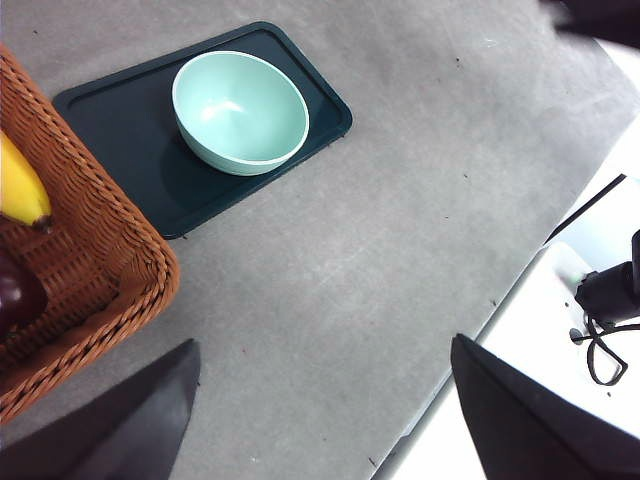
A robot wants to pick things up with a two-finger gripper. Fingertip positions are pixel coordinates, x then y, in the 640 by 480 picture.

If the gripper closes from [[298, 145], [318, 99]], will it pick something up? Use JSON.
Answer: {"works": false, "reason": "finger_hits_object"}

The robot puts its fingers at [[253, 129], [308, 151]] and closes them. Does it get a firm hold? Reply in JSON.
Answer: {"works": true}

